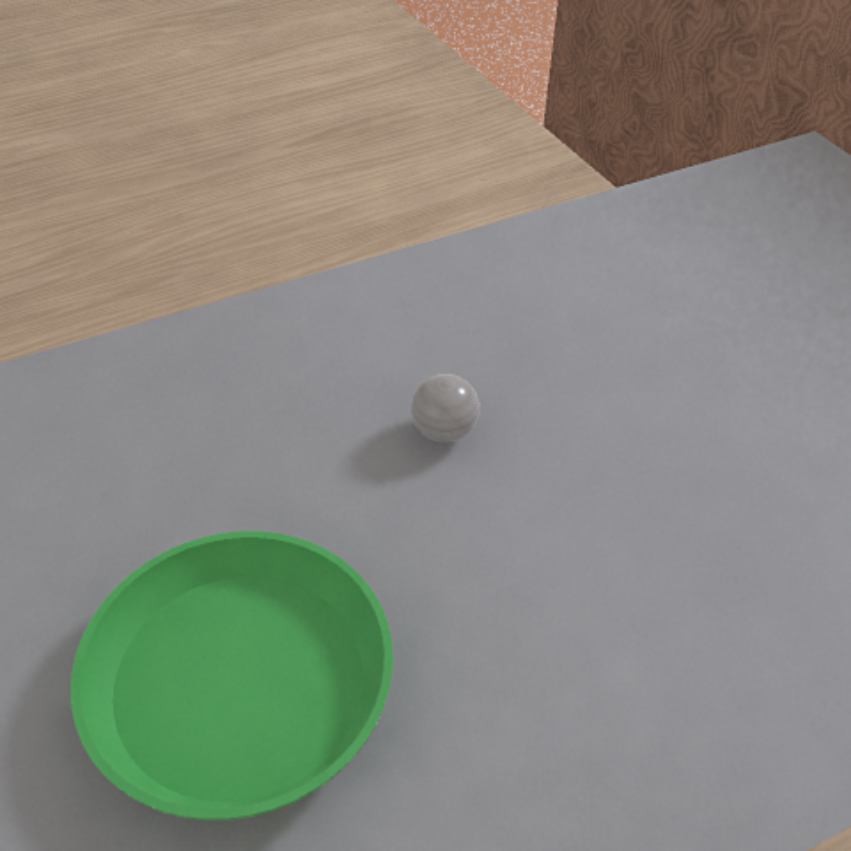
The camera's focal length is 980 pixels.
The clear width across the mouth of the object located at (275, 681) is 9.3cm.
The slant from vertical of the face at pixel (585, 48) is 0°.
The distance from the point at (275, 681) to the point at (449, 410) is 11.8cm.
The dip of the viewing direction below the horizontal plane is 47°.
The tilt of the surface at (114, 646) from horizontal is 53°.
